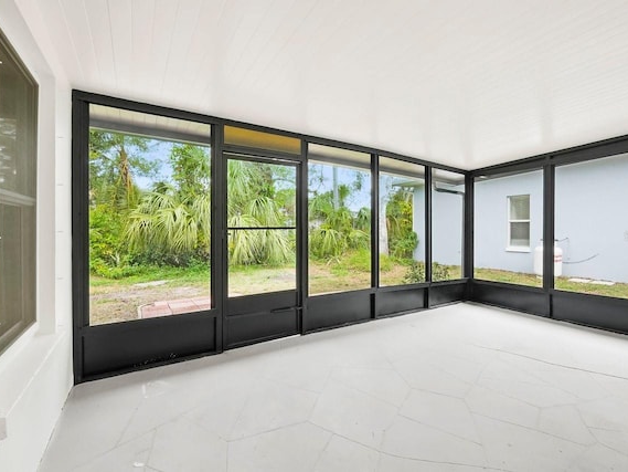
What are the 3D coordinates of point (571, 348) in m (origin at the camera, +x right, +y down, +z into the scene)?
(2.88, 1.26, 3.52)

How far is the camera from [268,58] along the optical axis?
89.2 inches

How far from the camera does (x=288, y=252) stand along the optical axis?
3.98 m

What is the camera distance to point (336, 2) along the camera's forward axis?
170 cm

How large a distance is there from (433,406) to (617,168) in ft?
14.7

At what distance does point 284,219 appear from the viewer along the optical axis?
3952 millimetres

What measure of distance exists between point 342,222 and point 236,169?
64.9 inches

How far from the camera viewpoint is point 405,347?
11.9ft

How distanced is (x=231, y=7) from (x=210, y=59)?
0.61 m

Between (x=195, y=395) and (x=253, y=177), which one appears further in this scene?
(x=253, y=177)

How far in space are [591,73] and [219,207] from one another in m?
3.38

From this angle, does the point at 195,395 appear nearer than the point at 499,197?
Yes

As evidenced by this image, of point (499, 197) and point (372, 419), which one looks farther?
point (499, 197)

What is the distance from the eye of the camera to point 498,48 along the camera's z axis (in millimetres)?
2061

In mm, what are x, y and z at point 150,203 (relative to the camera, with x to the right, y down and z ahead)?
(-1585, -311, 3182)

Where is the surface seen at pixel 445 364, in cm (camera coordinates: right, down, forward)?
(130, 127, 316)

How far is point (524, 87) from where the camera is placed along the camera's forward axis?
2.62 m

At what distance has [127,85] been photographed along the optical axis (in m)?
2.74

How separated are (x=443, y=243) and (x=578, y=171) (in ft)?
7.33

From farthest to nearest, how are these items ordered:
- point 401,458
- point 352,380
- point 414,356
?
point 414,356 > point 352,380 > point 401,458

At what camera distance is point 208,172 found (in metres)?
3.45

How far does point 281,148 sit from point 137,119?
151 centimetres

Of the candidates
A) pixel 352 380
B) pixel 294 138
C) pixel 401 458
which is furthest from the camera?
pixel 294 138
